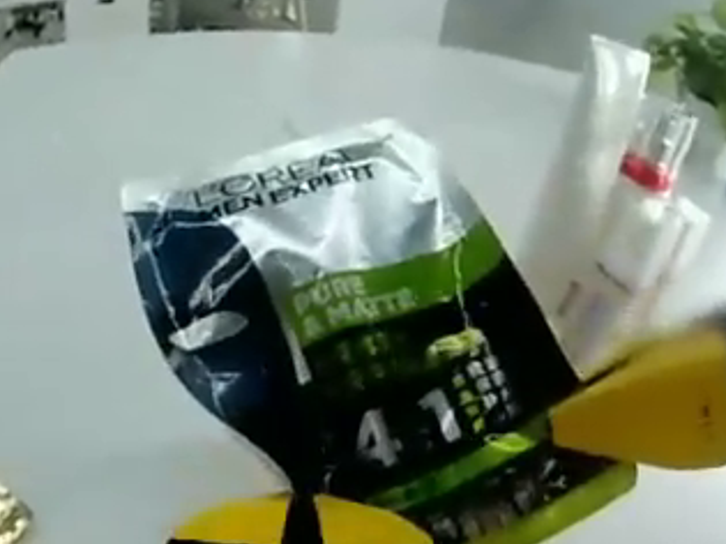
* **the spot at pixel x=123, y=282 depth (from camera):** 27.6cm
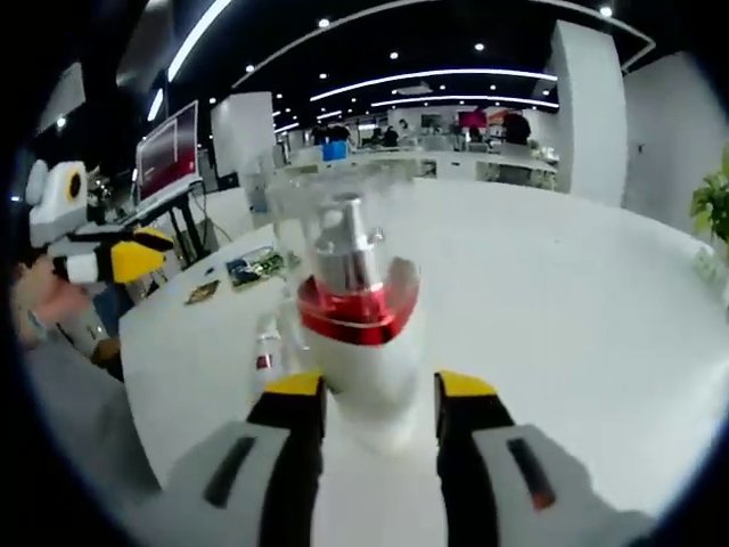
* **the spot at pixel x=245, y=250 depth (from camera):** 48.1cm
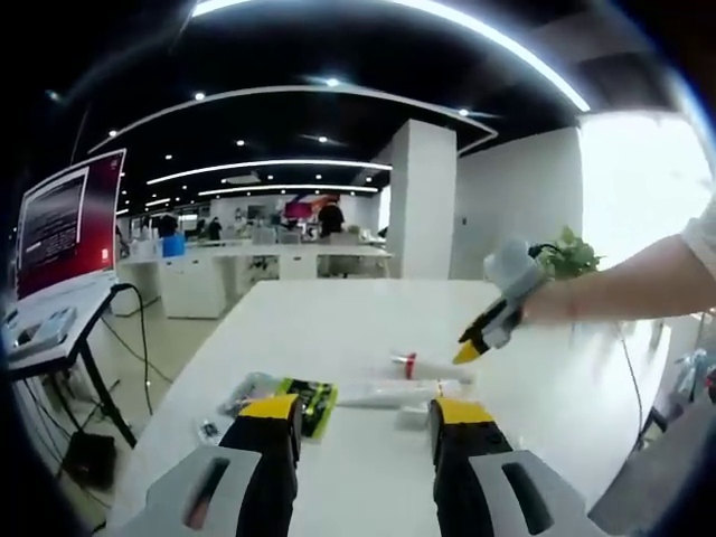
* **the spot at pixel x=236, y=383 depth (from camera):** 33.9cm
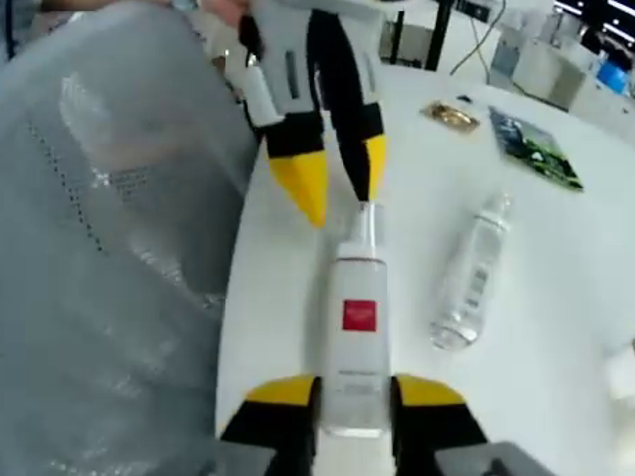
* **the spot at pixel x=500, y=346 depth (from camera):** 13.8cm
